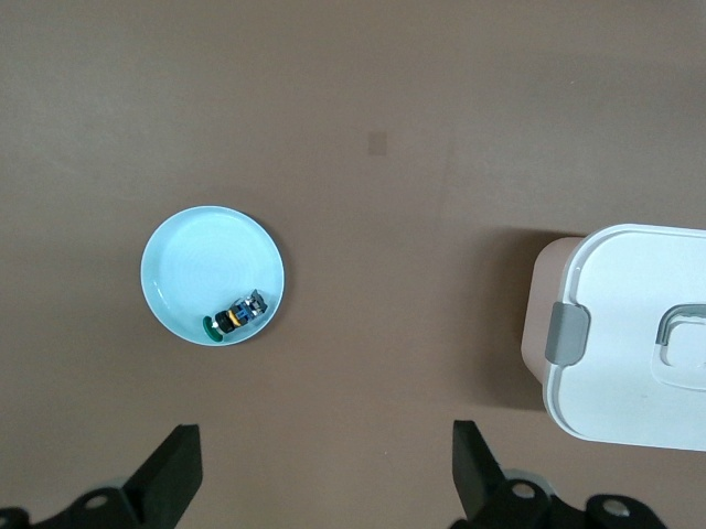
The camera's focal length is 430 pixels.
Straight-line range from the fingertips to the grey latch at (569, 322): 34.8 centimetres.
